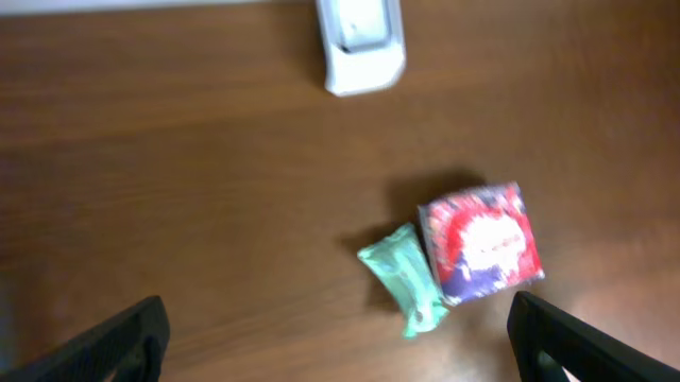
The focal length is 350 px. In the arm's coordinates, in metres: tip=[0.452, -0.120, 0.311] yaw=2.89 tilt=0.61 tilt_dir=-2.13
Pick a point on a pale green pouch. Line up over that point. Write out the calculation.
Pale green pouch: pixel (393, 258)
Spot straight below the gripper: (282, 250)
Error right in the picture ~ 0.129 m
Error up in the picture ~ -0.006 m
Picture right, in the arm's axes = (cos(yaw), sin(yaw)) = (cos(2.89), sin(2.89)) = (-0.969, 0.249)
Picture up, in the arm's axes = (-sin(yaw), cos(yaw)) = (-0.249, -0.969)
Move = error right * picture right + error up * picture up = 0.129 * (-0.969, 0.249) + (-0.006) * (-0.249, -0.969) = (-0.124, 0.038) m
Target = tip + move = (0.452, -0.120) + (-0.124, 0.038) = (0.328, -0.082) m
Length of the move = sqrt((-0.124)**2 + 0.038**2) = 0.130 m
Lined up to begin with (within 0.02 m)? 0.130 >= 0.02, so no
